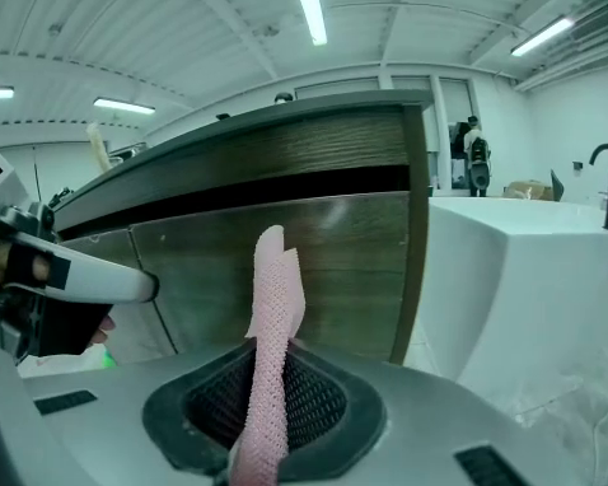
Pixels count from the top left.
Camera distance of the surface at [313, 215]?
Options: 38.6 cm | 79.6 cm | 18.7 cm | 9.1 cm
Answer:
18.7 cm
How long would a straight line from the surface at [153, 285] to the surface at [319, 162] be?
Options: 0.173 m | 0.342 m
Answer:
0.173 m
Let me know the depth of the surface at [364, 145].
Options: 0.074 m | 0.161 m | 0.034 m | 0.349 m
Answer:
0.161 m
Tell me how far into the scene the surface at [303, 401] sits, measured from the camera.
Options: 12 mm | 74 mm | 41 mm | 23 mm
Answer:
74 mm
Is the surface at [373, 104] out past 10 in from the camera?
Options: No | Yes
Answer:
No
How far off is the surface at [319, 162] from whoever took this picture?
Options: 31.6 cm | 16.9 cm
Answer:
16.9 cm
